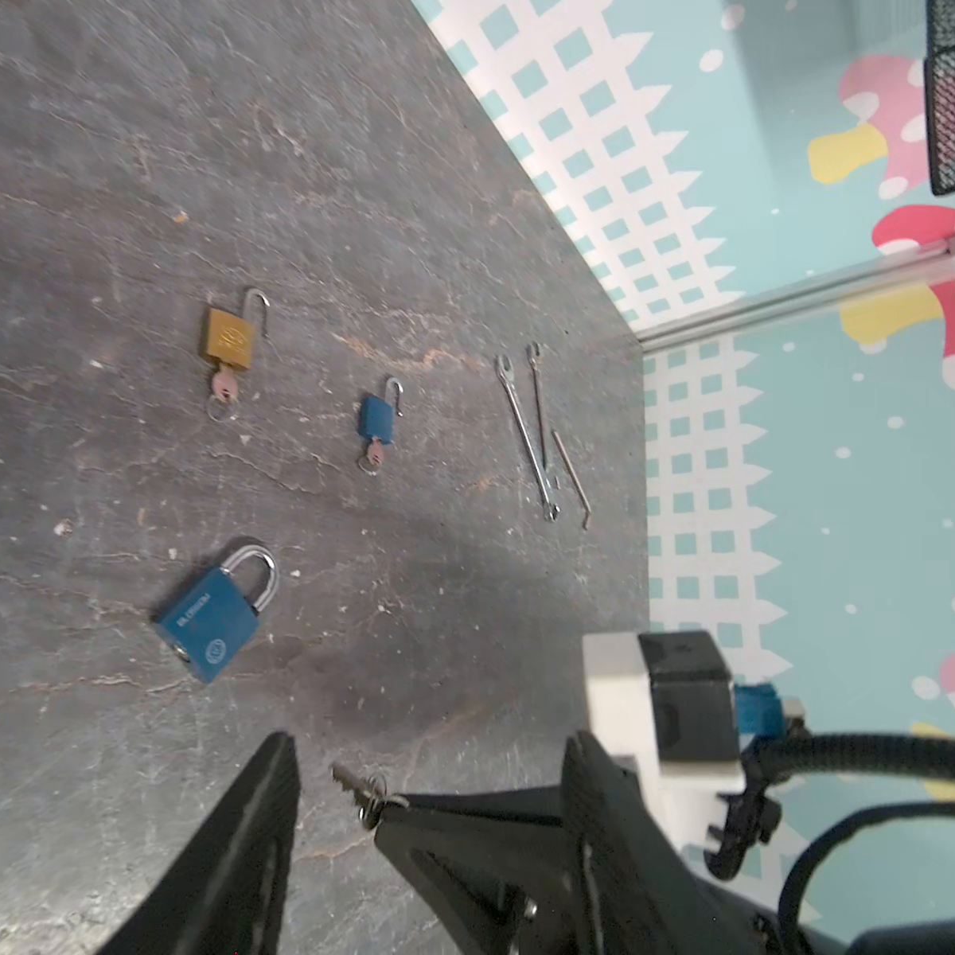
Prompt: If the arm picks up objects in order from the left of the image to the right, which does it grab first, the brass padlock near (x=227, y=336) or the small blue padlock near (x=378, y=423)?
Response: the brass padlock

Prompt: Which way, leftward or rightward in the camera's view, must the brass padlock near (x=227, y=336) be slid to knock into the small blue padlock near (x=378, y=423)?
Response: rightward

